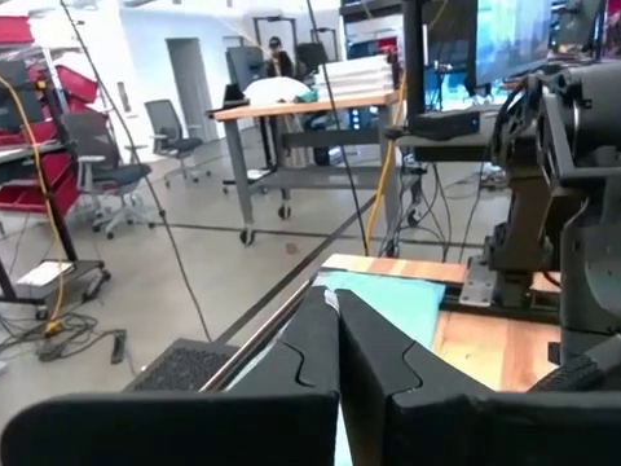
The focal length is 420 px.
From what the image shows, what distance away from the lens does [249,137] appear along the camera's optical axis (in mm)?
4361

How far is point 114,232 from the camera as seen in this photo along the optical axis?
157.03 inches

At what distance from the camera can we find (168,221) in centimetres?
404.1

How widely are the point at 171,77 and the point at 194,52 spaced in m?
0.47

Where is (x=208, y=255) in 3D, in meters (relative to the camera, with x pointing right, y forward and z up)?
(-0.777, 3.178, -0.172)

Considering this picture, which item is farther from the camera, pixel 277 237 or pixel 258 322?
pixel 277 237

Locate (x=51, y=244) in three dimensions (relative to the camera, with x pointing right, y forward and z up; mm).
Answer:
(-2259, 3575, -95)

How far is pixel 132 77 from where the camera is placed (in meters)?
5.30

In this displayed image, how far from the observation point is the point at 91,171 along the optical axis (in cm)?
370.1

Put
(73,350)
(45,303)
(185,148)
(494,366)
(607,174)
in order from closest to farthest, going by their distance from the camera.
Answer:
(607,174), (494,366), (73,350), (45,303), (185,148)

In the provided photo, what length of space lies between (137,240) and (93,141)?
972 millimetres

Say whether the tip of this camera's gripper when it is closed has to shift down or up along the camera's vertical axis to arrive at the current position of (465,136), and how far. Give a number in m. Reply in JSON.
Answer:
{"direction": "up", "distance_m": 0.253}

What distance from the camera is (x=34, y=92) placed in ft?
8.09

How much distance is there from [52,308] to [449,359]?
2759 millimetres

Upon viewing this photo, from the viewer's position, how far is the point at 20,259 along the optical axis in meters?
3.33

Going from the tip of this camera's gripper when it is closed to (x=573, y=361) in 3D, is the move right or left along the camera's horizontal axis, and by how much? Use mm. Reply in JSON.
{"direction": "right", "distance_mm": 121}

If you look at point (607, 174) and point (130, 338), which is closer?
point (607, 174)

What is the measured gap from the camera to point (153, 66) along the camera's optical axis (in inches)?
215.54

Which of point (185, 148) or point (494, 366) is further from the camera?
point (185, 148)

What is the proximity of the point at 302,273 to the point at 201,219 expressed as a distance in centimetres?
167.0

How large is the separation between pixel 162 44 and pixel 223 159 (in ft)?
5.53

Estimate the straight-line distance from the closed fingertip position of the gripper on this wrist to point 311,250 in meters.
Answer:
2.93

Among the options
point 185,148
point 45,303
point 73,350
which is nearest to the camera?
point 73,350

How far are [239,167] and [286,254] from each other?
0.81 m

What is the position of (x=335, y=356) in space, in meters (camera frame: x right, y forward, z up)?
(0.004, 0.069, -0.020)

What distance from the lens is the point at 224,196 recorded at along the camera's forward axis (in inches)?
181.42

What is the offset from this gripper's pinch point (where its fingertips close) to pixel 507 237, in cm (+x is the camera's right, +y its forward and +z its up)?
(27.8, 50.3, 1.4)
